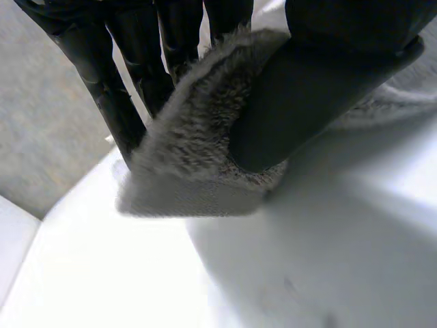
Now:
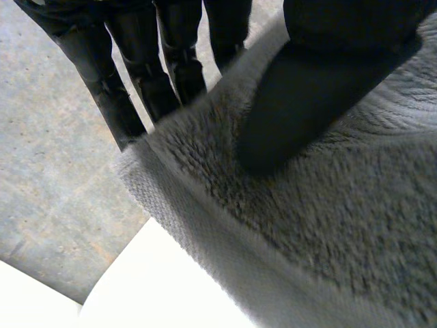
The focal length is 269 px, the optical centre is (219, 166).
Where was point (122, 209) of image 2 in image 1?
[78, 152]
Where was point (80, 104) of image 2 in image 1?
[45, 62]
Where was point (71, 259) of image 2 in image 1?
[34, 186]
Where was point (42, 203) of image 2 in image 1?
[11, 140]
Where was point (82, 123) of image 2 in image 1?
[47, 79]
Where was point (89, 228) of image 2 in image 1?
[50, 165]
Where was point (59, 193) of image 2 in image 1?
[25, 133]
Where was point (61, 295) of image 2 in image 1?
[26, 212]
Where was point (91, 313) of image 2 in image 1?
[49, 224]
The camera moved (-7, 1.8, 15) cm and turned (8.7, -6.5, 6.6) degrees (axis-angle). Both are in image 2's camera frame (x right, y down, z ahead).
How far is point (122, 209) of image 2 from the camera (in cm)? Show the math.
Same point in image 1: (78, 152)
Lens distortion: small
Without the rotation = (78, 152) rotated by (-8.7, 6.5, -6.6) degrees = (116, 207)
Parallax in x = 116 − 122 = -6 px, too small to triangulate
Depth ≈ 46.9 cm
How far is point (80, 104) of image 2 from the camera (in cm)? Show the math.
Same point in image 1: (45, 62)
Lens distortion: small
Without the rotation = (45, 62) rotated by (-8.7, 6.5, -6.6) degrees = (84, 128)
Parallax in y = 128 − 104 = 24 px
Pixels from centre = 128 − 166 = -38 px
Depth = (focal length × move down − pixels from centre × move ahead) / parallax = (269 × 1.8 − (-38) × 15) / 24 = (484.2 − (-570)) / 24 = 1054.2 / 24 = 43.9 cm
